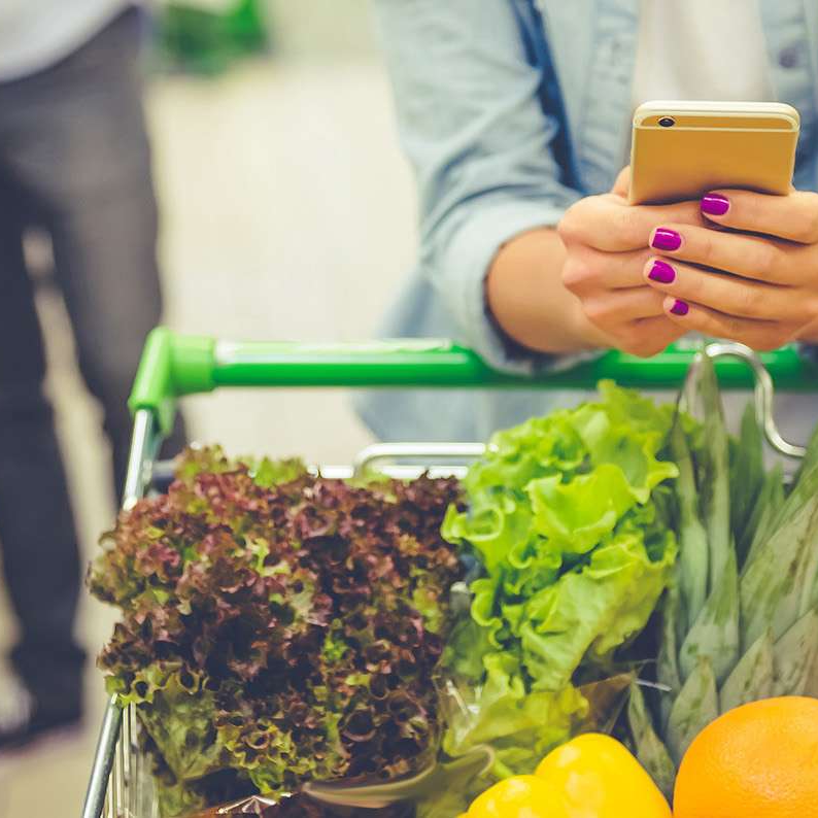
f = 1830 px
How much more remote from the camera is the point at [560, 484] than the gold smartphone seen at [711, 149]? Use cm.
11.6 cm

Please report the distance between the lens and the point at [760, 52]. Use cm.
93.4 cm

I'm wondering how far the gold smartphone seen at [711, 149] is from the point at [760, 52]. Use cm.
25.0 cm

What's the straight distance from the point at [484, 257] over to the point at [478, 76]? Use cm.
10.6 cm

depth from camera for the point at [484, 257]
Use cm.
90.3 cm

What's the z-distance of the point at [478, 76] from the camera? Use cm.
94.7 cm

